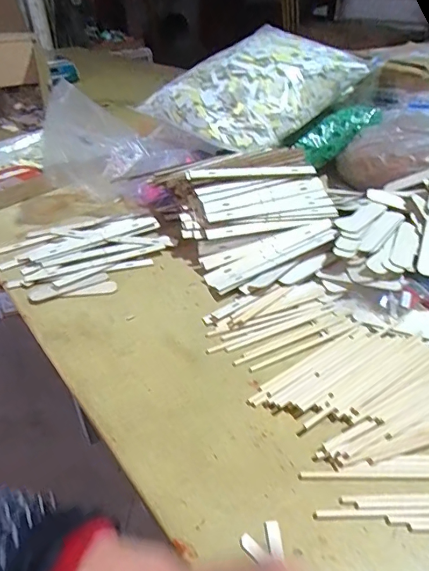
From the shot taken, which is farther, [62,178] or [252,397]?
[62,178]

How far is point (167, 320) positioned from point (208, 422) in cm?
15.3

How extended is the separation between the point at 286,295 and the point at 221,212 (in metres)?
0.155

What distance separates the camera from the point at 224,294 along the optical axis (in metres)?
0.546

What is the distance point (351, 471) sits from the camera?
35.5 cm

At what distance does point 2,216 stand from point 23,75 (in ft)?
1.622

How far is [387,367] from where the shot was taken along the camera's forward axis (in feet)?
1.433

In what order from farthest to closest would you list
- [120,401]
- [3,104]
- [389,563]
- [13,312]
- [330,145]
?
[13,312] > [3,104] > [330,145] > [120,401] > [389,563]

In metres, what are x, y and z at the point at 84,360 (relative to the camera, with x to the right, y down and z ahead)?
(-0.141, 0.082, 0.463)

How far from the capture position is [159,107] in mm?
782

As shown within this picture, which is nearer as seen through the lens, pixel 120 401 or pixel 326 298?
pixel 120 401

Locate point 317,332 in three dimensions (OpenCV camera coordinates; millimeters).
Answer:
(119, 55, 489)

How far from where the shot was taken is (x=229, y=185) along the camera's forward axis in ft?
2.059

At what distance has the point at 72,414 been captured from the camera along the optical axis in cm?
124.2

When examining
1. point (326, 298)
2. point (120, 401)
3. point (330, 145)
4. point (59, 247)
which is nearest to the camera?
point (120, 401)

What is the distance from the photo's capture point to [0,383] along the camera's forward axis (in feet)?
4.315

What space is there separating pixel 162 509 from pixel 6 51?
1125 mm

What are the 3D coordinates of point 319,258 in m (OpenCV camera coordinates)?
(0.146, -0.037, 0.591)

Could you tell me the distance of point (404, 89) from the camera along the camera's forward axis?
2.978ft

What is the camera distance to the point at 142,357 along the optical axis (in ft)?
1.541

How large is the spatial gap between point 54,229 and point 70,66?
50.67 inches

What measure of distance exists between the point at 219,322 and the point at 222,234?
0.146 m

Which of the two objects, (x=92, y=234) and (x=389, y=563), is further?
(x=92, y=234)
